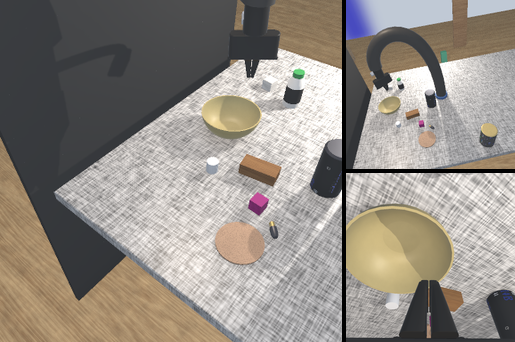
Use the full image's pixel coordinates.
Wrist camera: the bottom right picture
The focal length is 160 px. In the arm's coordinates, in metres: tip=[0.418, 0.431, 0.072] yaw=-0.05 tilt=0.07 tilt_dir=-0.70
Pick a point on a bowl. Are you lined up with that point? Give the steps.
Bowl: at (396, 248)
Spot straight below the gripper: (424, 218)
Offset right in the picture: about -0.049 m
Offset up in the picture: about -0.063 m
Picture right, in the arm's axes = (cos(yaw), sin(yaw)) = (cos(-0.05), sin(-0.05)) = (0.999, -0.050)
Picture up, in the arm's axes = (-sin(yaw), cos(yaw)) = (0.050, 0.999)
Move = offset right * picture right + offset up * picture up = -0.049 * (0.999, -0.050) + (-0.063) * (0.050, 0.999) = (-0.052, -0.060) m
New position = tip + move = (0.418, 0.431) + (-0.052, -0.060) = (0.366, 0.371) m
Length of the move = sqrt((-0.052)^2 + (-0.060)^2) = 0.079 m
Lined up (within 0.02 m)? 0.079 >= 0.02, so no
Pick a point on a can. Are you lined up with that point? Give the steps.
Can: at (511, 318)
Spot straight below the gripper: (424, 218)
Offset right in the picture: about 0.169 m
Offset up in the picture: about -0.193 m
Picture right, in the arm's axes = (cos(yaw), sin(yaw)) = (cos(-0.05), sin(-0.05)) = (0.999, -0.050)
Picture up, in the arm's axes = (-sin(yaw), cos(yaw)) = (0.050, 0.999)
Move = offset right * picture right + offset up * picture up = 0.169 * (0.999, -0.050) + (-0.193) * (0.050, 0.999) = (0.159, -0.201) m
New position = tip + move = (0.418, 0.431) + (0.159, -0.201) = (0.577, 0.230) m
Length of the move = sqrt(0.159^2 + (-0.201)^2) = 0.256 m
Lined up (within 0.02 m)? 0.256 >= 0.02, so no
